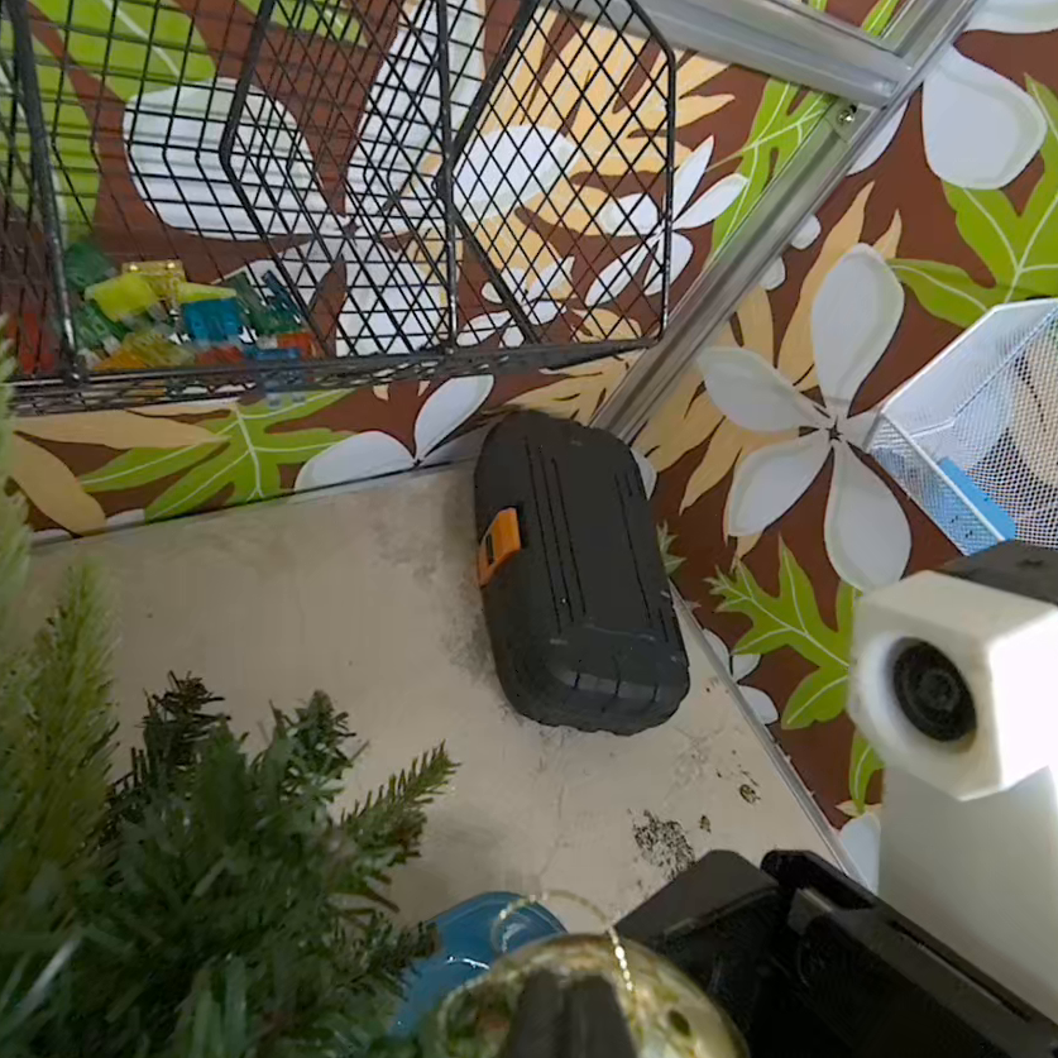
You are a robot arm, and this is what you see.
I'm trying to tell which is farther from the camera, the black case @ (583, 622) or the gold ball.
the black case
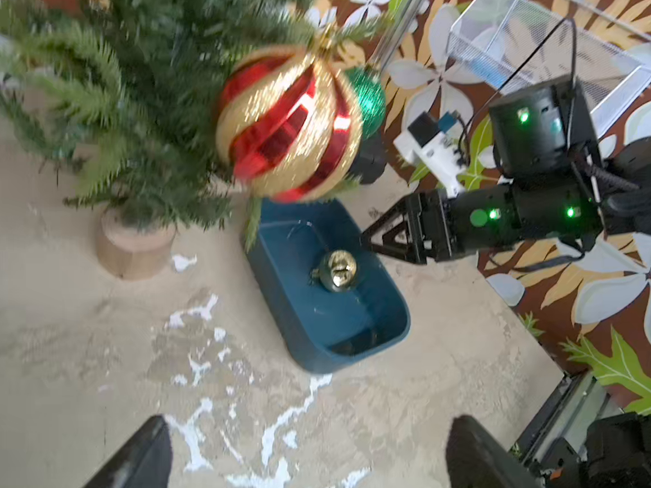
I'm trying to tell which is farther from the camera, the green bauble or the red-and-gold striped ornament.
the green bauble
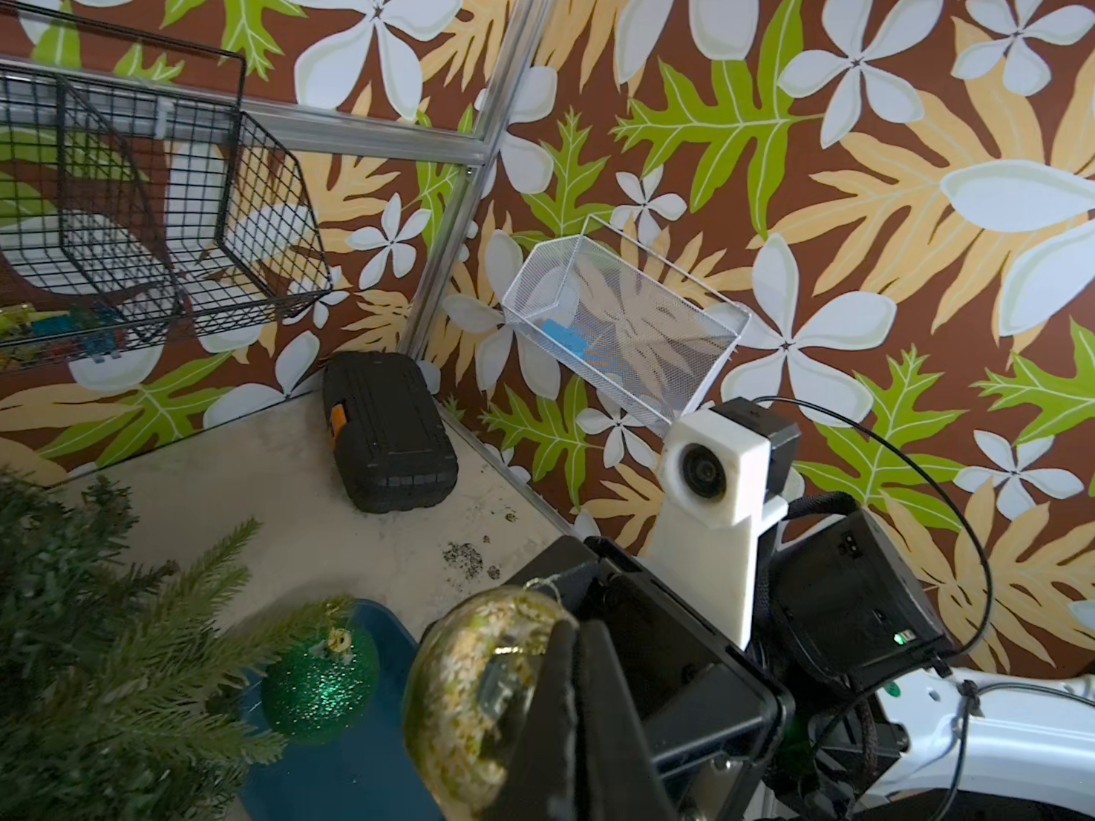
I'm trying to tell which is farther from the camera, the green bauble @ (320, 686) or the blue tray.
the blue tray
